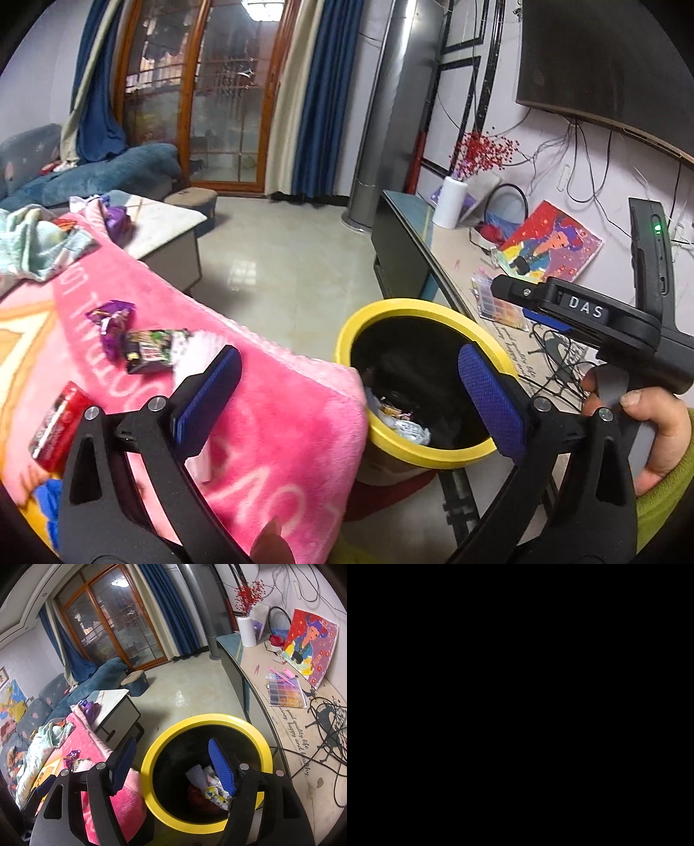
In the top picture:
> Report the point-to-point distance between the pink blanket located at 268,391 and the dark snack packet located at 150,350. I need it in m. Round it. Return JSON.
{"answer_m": 0.12}
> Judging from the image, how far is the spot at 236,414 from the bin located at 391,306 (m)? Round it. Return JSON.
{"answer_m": 0.28}
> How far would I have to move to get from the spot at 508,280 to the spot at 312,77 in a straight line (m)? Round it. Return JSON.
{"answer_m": 1.89}
